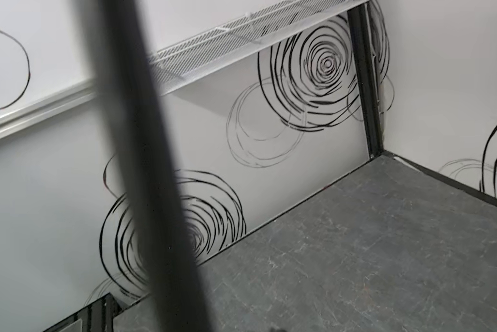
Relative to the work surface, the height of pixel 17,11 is twenty inches.
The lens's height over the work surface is eighteen inches.
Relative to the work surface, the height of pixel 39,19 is twenty inches.
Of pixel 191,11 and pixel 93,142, pixel 191,11 is higher.
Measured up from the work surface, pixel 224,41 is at fifteen inches.
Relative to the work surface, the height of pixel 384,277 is zero inches.
